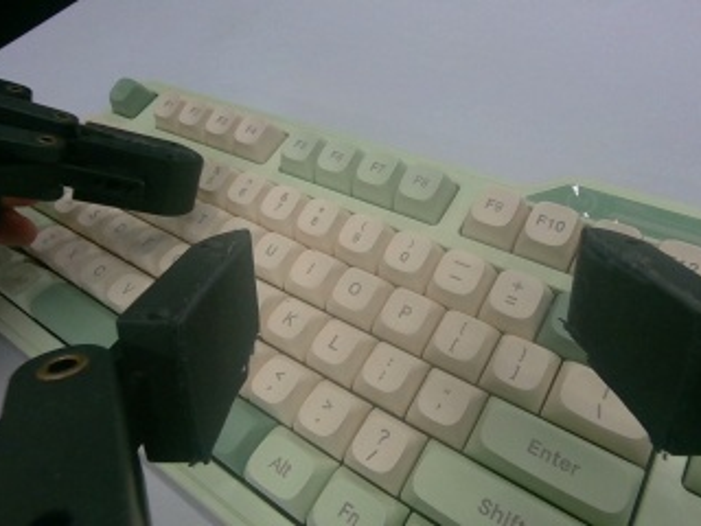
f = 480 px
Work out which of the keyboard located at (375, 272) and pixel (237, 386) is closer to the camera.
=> pixel (237, 386)
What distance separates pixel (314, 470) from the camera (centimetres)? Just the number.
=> 12.8
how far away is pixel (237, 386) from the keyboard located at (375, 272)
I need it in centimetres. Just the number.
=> 8.0
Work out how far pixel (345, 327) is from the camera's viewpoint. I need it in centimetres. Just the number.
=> 15.0
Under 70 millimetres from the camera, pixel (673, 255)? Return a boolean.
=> False
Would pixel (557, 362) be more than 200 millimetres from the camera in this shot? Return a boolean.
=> False
